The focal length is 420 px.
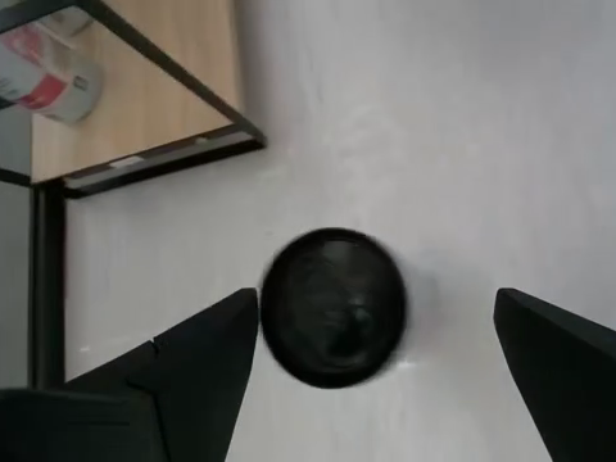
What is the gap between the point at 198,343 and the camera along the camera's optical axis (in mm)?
75

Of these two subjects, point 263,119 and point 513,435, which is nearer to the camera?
point 513,435

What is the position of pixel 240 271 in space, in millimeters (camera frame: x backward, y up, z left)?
(-332, -32, 52)

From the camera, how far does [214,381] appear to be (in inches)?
3.13

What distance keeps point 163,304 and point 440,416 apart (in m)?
0.23

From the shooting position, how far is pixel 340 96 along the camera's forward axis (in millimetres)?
330

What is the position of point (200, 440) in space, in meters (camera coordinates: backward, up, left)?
(-0.075, -0.037, 0.019)

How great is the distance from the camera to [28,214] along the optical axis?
1.294 ft

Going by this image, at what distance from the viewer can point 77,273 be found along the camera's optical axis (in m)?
0.39

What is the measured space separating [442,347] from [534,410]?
191 millimetres

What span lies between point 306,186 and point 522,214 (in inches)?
6.20

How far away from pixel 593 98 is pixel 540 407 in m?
0.26

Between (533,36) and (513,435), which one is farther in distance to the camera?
(533,36)

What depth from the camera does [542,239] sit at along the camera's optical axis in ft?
0.85

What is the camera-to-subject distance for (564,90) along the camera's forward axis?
270mm

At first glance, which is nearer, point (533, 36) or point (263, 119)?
point (533, 36)

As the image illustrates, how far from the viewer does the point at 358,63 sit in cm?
33.0

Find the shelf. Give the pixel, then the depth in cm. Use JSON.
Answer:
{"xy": [144, 95], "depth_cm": 33.5}
